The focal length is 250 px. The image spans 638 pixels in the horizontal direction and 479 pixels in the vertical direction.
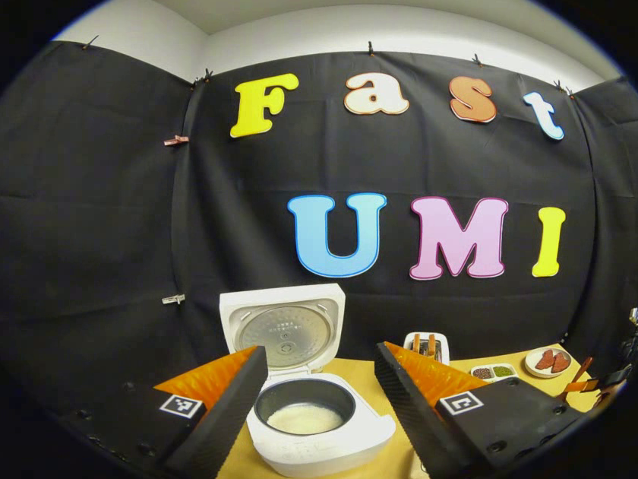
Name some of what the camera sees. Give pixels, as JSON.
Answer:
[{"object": "white rice cooker", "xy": [320, 434]}, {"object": "spoon", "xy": [581, 372]}]

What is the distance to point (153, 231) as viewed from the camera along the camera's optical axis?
2.550 feet

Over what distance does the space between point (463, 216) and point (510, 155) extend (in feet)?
1.185

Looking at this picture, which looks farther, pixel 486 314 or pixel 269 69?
pixel 269 69

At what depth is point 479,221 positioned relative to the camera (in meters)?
0.697

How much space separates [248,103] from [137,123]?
1.561 ft

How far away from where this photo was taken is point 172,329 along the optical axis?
80.9 centimetres

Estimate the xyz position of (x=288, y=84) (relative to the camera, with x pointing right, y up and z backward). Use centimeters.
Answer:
(-12.0, 70.5, -78.9)

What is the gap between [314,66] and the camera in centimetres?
76.7

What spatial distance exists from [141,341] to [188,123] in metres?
1.055

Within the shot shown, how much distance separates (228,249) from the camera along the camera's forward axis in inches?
34.01

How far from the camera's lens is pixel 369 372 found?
66.3 centimetres

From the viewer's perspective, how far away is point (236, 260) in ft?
2.823

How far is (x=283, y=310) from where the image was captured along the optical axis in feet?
1.389

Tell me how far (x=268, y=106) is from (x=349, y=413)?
1.108m

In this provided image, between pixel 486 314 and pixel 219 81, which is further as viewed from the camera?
pixel 219 81

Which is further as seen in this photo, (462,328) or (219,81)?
(219,81)

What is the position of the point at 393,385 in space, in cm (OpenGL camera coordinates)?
(3.9, -8.7, -10.2)
